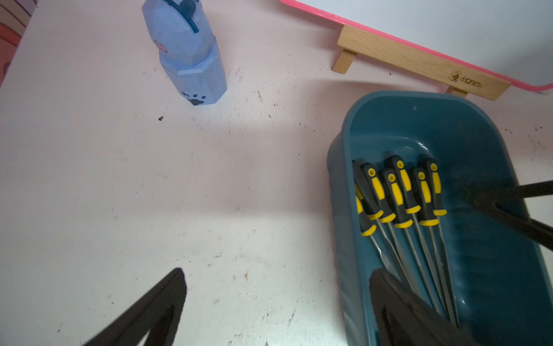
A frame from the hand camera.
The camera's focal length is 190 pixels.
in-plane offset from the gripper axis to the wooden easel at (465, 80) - Right 20.5 centimeters / up 7.6 centimeters
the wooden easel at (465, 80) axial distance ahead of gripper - 16.5 centimeters
